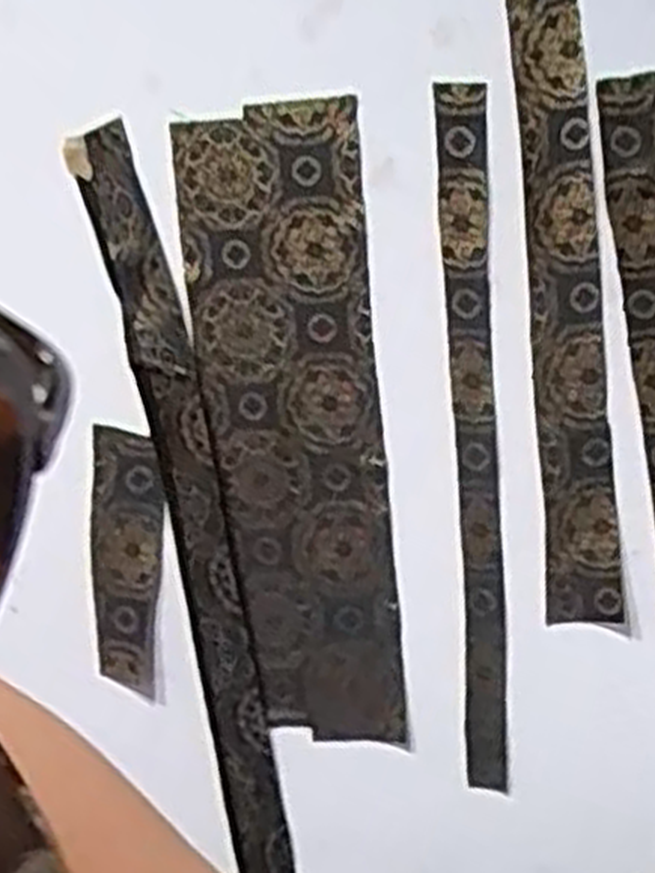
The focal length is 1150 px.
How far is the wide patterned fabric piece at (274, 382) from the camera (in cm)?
73.0
